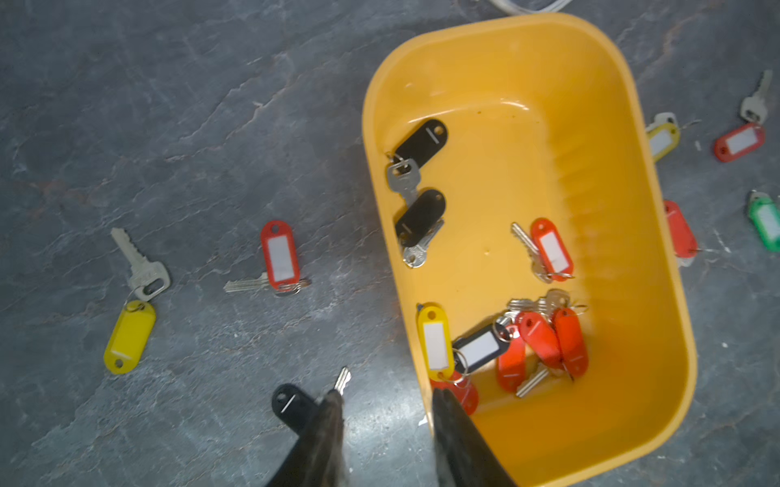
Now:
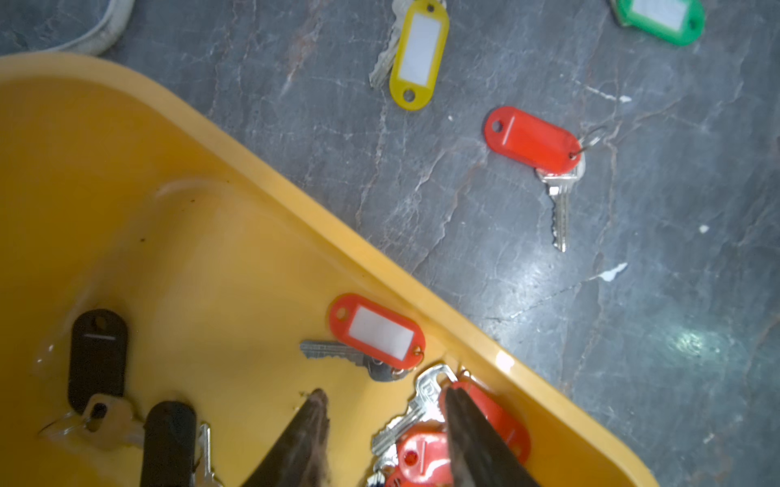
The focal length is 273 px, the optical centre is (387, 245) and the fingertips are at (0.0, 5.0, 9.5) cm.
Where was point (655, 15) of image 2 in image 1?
[765, 223]
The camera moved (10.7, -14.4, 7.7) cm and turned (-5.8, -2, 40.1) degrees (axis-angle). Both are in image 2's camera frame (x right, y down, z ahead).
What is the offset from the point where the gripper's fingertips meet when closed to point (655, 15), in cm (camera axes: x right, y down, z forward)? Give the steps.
In image 1: (765, 223)
Lens distortion: small, but non-square pixels can throw off triangulation
Depth ~ 13.8 cm
Right of the camera ~ 13.6 cm
Down from the camera ~ -11.0 cm
From the fingertips = (right, down, depth) - fingertips = (13.6, -11.0, 13.8) - (0.0, 5.0, 9.5) = (13.6, -16.0, 4.3) cm
Between the fingers? no
